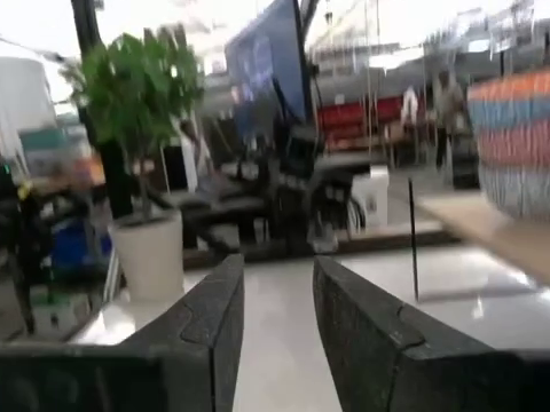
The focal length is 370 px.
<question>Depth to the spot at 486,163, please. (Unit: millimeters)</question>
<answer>Approx. 376 mm</answer>
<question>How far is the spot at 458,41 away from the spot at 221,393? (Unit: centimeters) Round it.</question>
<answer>Approx. 538 cm</answer>
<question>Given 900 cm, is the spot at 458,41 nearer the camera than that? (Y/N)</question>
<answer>Y</answer>
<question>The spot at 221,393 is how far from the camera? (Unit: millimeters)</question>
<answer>Approx. 69 mm</answer>
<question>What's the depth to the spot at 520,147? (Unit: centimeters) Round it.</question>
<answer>Approx. 34 cm</answer>
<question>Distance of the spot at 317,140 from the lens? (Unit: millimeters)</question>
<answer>Approx. 620 mm</answer>
